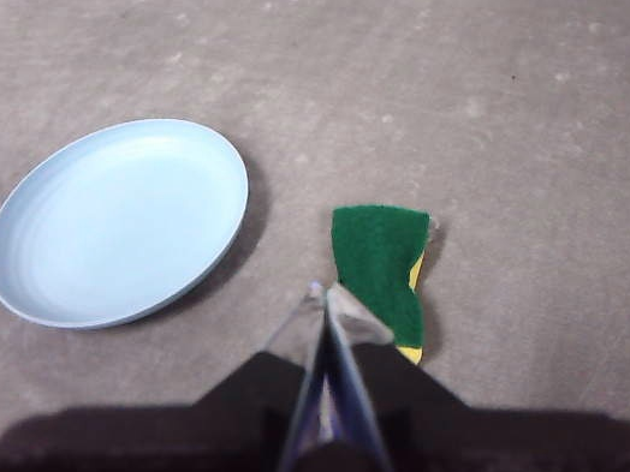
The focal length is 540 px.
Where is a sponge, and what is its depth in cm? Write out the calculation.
Pixel: (380, 240)
Endpoints: (339, 280), (414, 284)
Span in the image = √((414 − 339)² + (284 − 280)²) = 75 px
True span ≈ 5.0 cm
Depth = focal length × true span / span in the image = 540 × 5.0 / 75 = 36.0 cm
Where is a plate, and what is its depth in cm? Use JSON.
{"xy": [116, 226], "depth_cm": 43.1}
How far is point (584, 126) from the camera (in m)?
0.442
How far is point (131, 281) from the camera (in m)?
0.394
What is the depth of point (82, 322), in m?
0.367
